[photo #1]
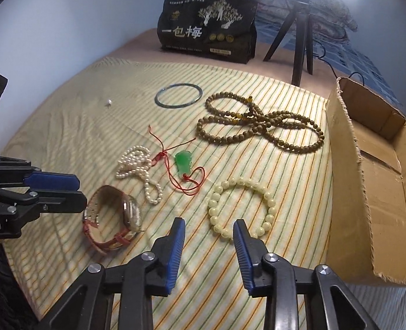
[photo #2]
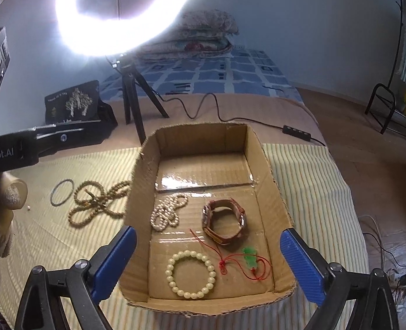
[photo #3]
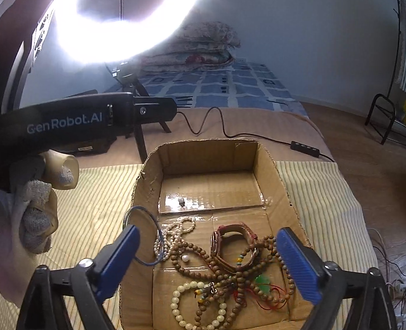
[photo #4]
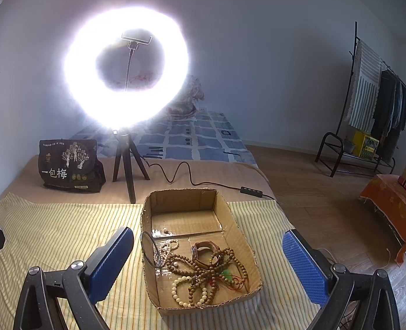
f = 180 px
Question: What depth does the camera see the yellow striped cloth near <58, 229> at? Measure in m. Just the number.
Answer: 0.311

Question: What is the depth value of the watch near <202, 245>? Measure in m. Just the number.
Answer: 0.332

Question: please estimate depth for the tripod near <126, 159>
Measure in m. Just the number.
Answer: 0.435

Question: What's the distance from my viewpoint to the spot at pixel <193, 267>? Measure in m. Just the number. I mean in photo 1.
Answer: 0.125

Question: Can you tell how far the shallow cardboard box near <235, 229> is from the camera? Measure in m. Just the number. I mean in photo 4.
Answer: 0.332

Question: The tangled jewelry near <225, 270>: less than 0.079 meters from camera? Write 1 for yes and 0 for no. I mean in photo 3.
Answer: 0

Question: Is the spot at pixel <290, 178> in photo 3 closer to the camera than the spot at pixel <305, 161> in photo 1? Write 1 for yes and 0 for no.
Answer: 0

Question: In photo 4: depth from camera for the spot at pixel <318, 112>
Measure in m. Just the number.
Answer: 1.699

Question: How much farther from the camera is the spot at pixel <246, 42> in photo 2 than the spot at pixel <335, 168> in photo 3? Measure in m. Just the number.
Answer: 0.941

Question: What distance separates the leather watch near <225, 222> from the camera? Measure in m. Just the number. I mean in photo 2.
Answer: 0.236

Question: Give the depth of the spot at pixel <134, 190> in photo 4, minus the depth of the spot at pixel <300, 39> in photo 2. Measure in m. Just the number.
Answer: -0.604

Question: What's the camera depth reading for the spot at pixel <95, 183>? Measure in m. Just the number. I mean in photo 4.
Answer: 0.444

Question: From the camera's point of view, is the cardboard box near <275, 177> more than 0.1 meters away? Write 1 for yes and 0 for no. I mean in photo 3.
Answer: 1

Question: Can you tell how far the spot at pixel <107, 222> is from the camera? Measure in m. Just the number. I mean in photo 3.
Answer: 0.243

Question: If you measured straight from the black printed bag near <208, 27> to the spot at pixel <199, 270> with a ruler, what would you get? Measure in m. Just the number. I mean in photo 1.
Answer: 0.419

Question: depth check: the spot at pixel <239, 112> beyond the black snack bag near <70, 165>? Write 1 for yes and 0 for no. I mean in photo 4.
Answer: 1

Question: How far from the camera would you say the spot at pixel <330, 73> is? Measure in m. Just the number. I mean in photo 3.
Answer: 1.205

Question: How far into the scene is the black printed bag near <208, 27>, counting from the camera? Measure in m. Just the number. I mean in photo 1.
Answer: 0.305

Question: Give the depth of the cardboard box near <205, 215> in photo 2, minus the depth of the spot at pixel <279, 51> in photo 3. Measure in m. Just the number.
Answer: -0.987

